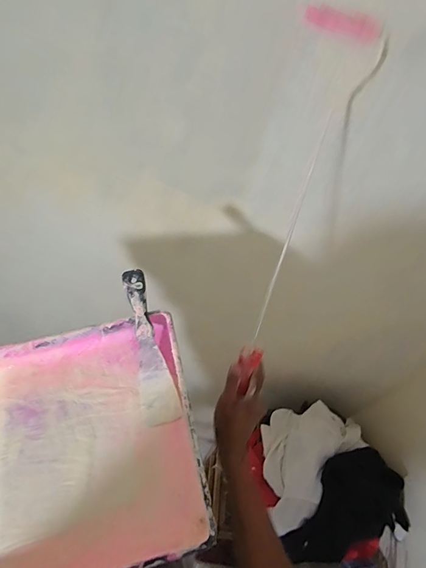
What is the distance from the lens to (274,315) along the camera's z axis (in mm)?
1207

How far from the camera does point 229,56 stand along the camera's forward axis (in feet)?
1.757

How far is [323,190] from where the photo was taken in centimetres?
65.6

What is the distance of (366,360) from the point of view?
111.3 centimetres

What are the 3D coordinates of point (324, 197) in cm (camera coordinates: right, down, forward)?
(20.7, -16.1, 66.8)

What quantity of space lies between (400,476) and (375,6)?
117.4 cm

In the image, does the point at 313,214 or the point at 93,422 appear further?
the point at 313,214

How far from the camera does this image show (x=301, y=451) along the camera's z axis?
3.444ft

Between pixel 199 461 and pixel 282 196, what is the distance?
49.1cm

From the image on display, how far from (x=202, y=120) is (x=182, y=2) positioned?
162 mm

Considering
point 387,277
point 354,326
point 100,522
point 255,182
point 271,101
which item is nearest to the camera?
point 100,522

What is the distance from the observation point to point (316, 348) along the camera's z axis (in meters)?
1.200

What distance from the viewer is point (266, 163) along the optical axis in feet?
2.116

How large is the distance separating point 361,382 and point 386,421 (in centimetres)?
13.6

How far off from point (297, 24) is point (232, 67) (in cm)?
11.1

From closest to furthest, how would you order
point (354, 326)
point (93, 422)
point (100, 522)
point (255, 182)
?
point (100, 522)
point (93, 422)
point (255, 182)
point (354, 326)

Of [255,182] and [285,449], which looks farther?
[285,449]

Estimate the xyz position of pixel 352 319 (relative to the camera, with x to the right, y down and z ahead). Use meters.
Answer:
(0.420, 0.107, 1.084)

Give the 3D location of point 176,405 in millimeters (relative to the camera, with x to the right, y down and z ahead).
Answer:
(-45, 152, 449)

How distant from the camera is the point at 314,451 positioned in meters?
1.032

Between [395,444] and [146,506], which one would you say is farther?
[395,444]

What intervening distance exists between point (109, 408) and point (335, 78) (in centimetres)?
55.2

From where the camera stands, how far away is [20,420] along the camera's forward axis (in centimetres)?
46.7
